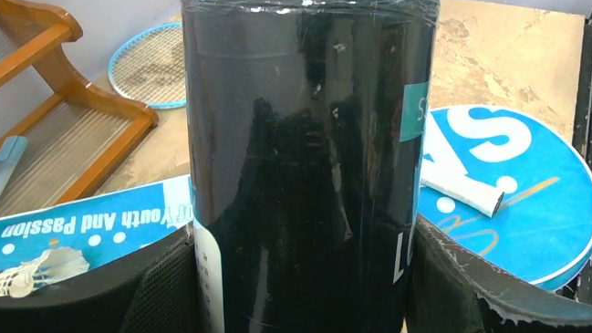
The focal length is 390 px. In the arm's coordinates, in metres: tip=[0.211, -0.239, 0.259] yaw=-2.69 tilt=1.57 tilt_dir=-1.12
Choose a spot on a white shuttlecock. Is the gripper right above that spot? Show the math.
White shuttlecock: at (61, 263)
Spot straight below the gripper: (316, 221)
Offset right in the image ≈ -0.266 m
Offset up in the image ≈ 0.086 m (measured in the arm's xy plane; from this camera angle, the point appears below the landing spot)
Image right, in the arm's axes = (cos(yaw), sin(yaw)) = (cos(-2.69), sin(-2.69)) = (-0.900, -0.436)
Image up, in the arm's axes = (-sin(yaw), cos(yaw)) = (0.436, -0.900)
Move = offset right × image right + offset up × image up = -0.266 × (-0.900, -0.436) + 0.086 × (0.436, -0.900) = (0.277, 0.039) m
Goal = tip + move = (0.211, -0.239) + (0.277, 0.039) = (0.488, -0.200) m
Distance to move = √(0.277² + 0.039²) = 0.280 m
Lined up (within 0.02 m)? 0.280 ≥ 0.02, so no
